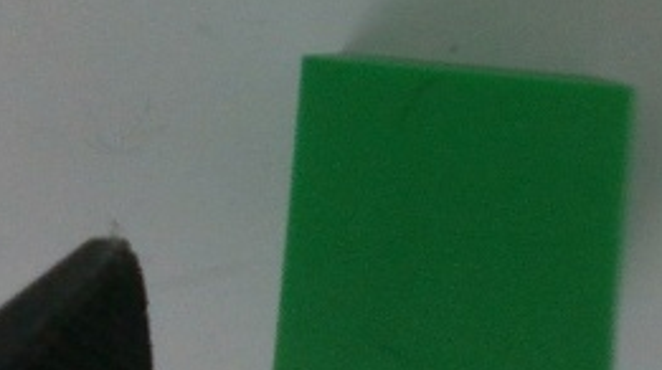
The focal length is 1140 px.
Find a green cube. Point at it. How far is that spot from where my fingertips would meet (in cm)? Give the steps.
Where the fingertips would meet: at (487, 345), depth ~ 11.9 cm
Green cube: at (452, 236), depth ~ 16.5 cm
Ahead = object depth - fingertip depth = 16.5 - 11.9 = 4.6 cm
Right of the fingertips ~ -0.2 cm
Down from the fingertips ~ -0.3 cm
Straight-line distance = sqrt(ahead**2 + right**2 + down**2) = sqrt(4.6**2 + (-0.2)**2 + (-0.3)**2) = 4.6 cm
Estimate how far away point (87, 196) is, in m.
0.21
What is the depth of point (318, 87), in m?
0.17
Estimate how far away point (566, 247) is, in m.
0.17
